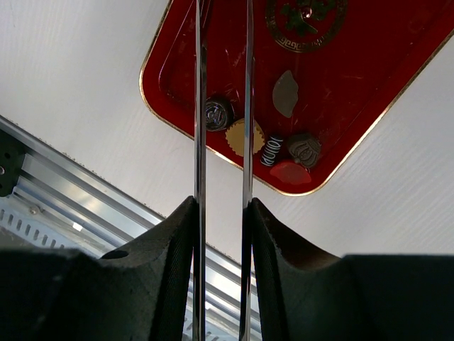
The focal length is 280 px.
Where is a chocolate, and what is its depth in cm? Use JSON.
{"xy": [303, 145], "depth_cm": 21.1}
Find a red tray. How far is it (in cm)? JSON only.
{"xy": [353, 67], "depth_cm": 20.0}
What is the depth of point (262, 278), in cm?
8.5
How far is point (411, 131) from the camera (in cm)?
21.1
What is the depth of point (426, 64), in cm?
17.6
